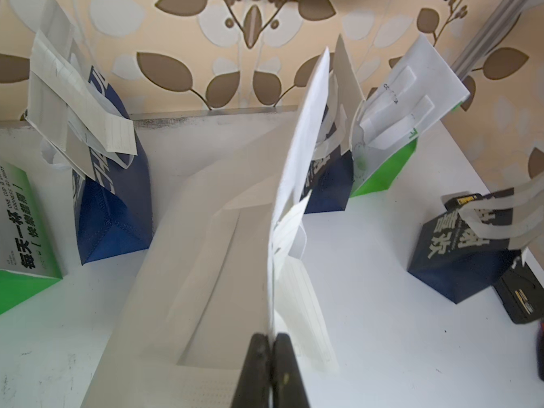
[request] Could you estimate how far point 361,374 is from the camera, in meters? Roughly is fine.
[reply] Around 0.42 m.
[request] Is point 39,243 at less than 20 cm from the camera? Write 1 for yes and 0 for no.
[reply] 0
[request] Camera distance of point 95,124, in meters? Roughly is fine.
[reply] Around 0.32 m.
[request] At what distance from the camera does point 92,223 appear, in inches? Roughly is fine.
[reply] Around 14 in.
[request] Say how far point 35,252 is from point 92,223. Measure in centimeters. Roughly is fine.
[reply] Around 9 cm.
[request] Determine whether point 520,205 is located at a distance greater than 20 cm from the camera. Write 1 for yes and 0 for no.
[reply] 1
